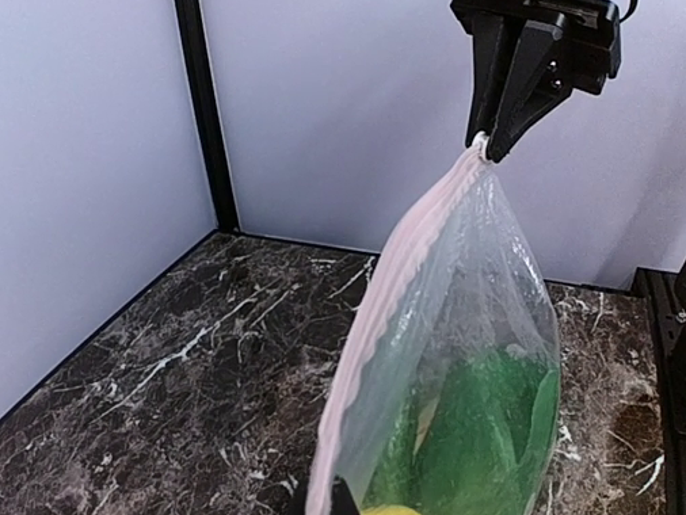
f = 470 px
**Question:** I'd like the distance from the camera to point (117, 259).
A) 226.6 cm B) 64.1 cm C) 120.5 cm
**Answer:** B

**Question:** I'd like the distance from the camera to point (18, 258).
A) 48.2 cm B) 13.2 cm C) 25.2 cm
**Answer:** A

**Question:** I'd like the distance from the camera to point (460, 91).
A) 129.7 cm B) 60.5 cm
**Answer:** B

**Question:** I'd like the distance from the camera to point (669, 225).
A) 40.1 cm B) 57.0 cm
**Answer:** B

**Question:** I'd like the distance from the camera to point (602, 190).
A) 32.6 cm B) 18.0 cm C) 106.9 cm D) 59.1 cm
**Answer:** D

